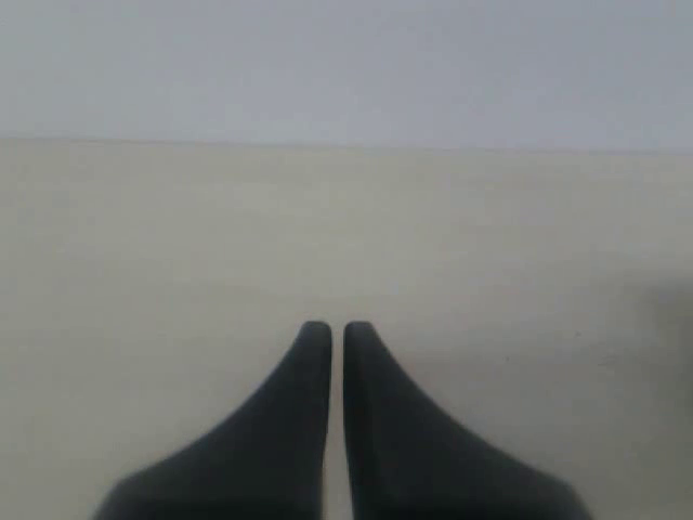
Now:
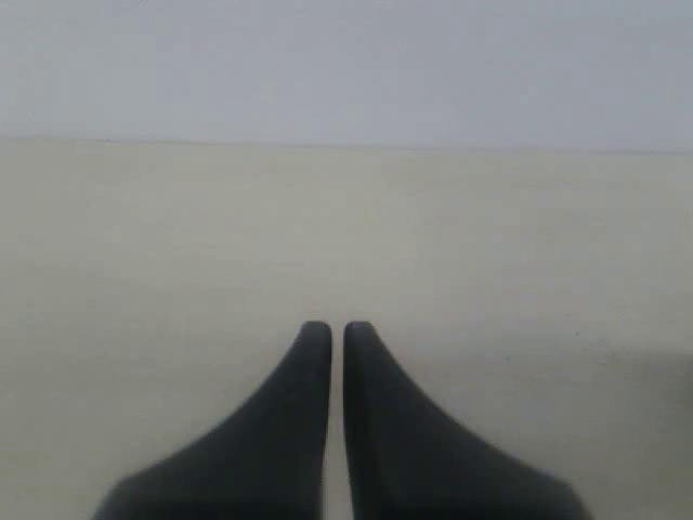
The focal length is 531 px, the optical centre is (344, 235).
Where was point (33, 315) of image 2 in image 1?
[32, 315]
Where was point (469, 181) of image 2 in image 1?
[469, 181]
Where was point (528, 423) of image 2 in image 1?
[527, 422]
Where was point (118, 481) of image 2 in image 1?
[116, 481]
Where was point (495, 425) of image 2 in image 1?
[494, 424]
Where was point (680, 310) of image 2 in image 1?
[680, 310]
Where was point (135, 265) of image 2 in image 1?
[135, 265]
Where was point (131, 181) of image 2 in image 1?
[131, 181]
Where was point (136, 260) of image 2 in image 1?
[136, 260]
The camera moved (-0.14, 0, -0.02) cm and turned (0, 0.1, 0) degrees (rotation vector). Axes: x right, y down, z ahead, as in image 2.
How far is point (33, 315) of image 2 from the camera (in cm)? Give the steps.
Same point in image 1: (32, 315)
Lens distortion: small
With the camera's turn undone = (32, 315) rotated by (0, -0.1, 0) degrees = (31, 315)
Disparity in x = 31 - 33 = -2 px, too small to triangulate
Estimated depth: about 41.1 cm
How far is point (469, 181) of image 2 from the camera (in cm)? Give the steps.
Same point in image 1: (469, 181)
Lens distortion: small
With the camera's turn undone = (469, 181) rotated by (0, -0.1, 0) degrees = (468, 181)
Disparity in x = 468 - 469 = -1 px, too small to triangulate
Estimated depth: about 60.8 cm
